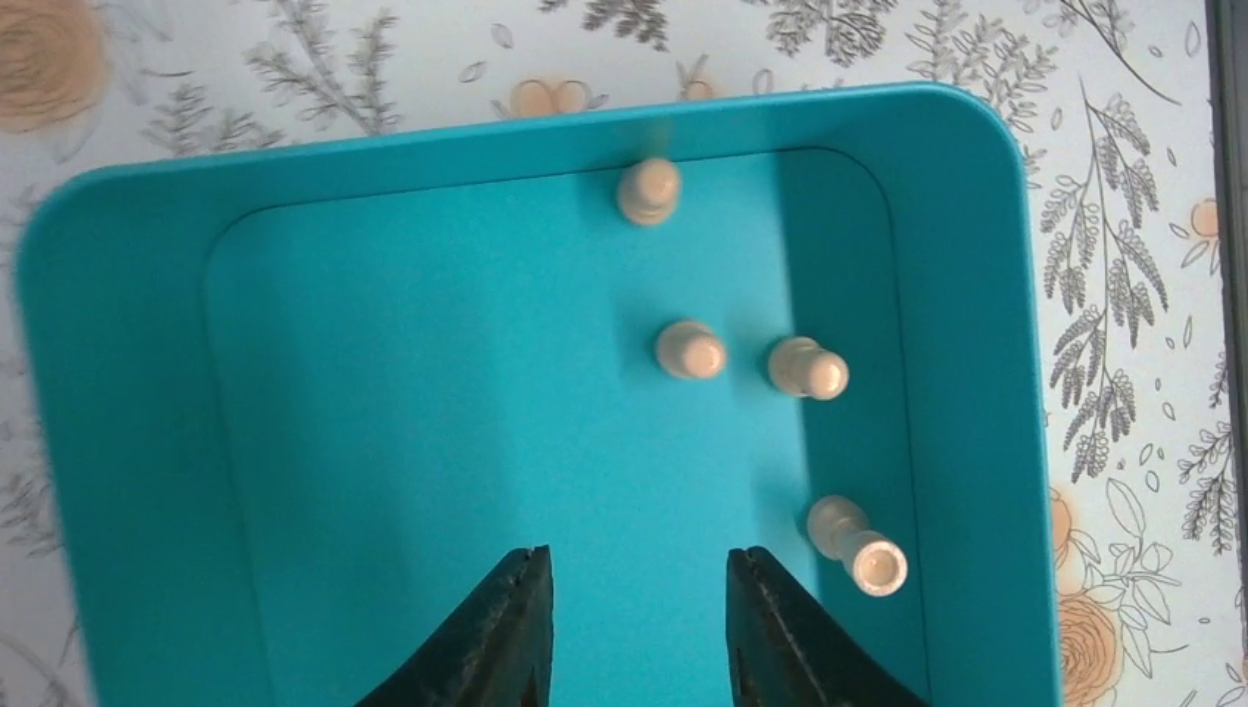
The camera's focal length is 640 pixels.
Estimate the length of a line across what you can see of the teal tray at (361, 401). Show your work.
Physical span ≈ 18.3 cm
Opposite edges: (51, 464), (1037, 391)
Apparent span = sqrt((1037 - 51)^2 + (464 - 391)^2) = 989 px
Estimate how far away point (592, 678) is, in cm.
17.9
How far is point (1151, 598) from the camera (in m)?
0.190
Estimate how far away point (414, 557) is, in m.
0.173
